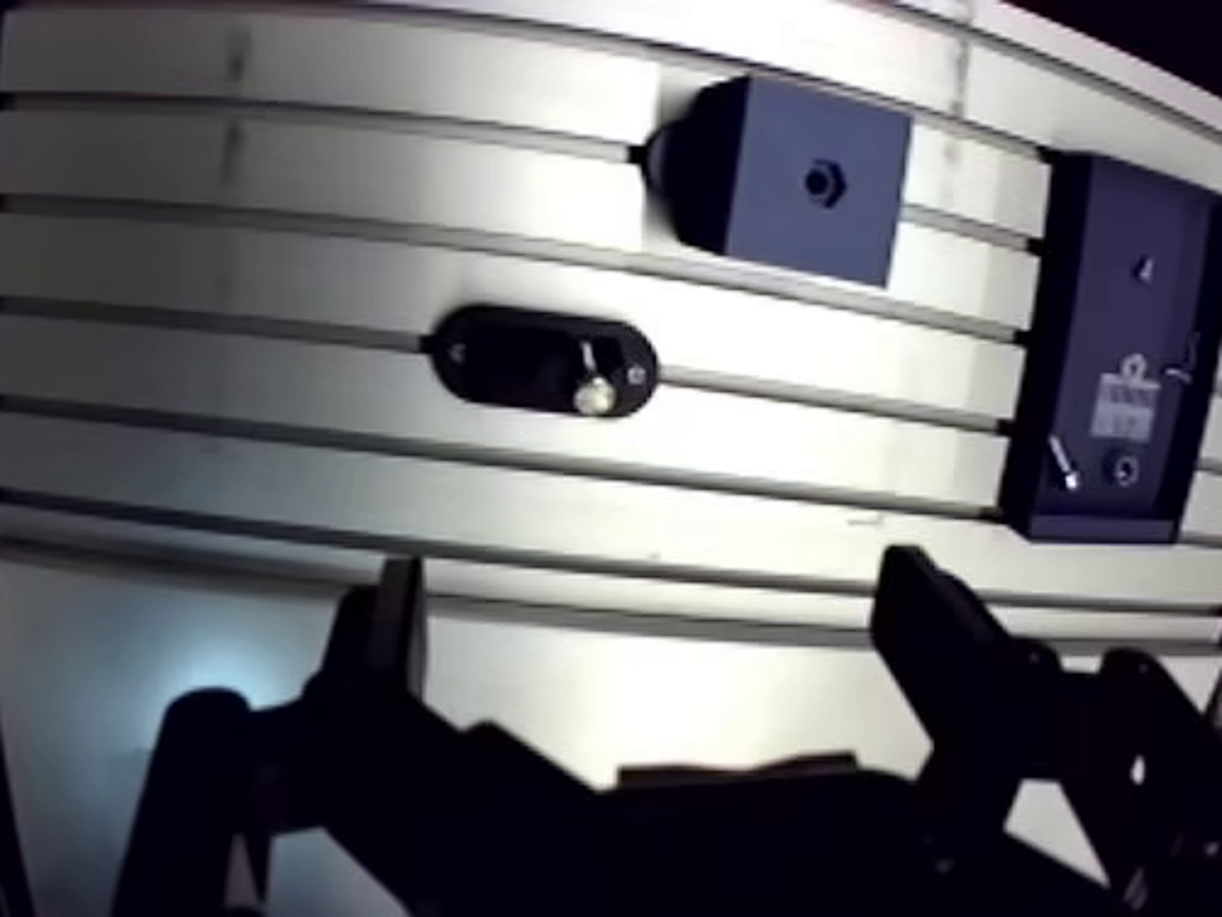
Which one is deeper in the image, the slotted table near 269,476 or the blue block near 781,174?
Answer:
the slotted table
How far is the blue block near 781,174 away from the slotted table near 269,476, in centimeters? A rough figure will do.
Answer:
27 centimeters
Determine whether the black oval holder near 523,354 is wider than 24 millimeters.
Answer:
yes
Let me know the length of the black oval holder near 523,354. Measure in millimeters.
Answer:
113 millimeters
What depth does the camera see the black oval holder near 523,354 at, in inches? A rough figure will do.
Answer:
16 inches
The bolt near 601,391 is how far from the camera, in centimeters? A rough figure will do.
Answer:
39 centimeters
